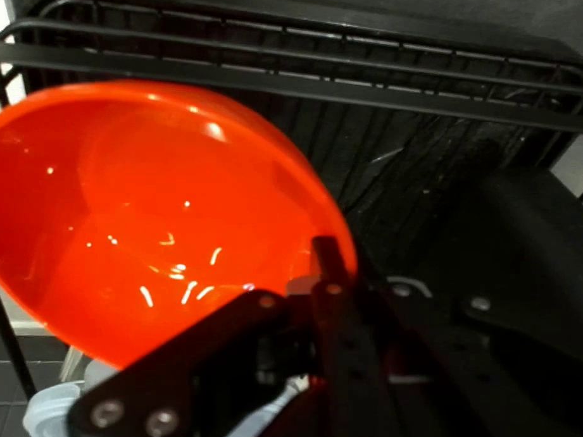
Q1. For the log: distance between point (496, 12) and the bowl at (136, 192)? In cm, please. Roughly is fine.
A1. Roughly 21 centimetres

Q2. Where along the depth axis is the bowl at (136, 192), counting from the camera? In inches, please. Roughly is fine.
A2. Roughly 7 inches

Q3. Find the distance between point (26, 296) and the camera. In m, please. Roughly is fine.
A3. Roughly 0.16 metres

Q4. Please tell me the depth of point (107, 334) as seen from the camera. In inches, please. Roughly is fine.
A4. Roughly 7 inches

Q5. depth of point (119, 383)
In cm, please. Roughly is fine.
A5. Roughly 9 centimetres

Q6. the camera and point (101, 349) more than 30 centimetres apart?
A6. No

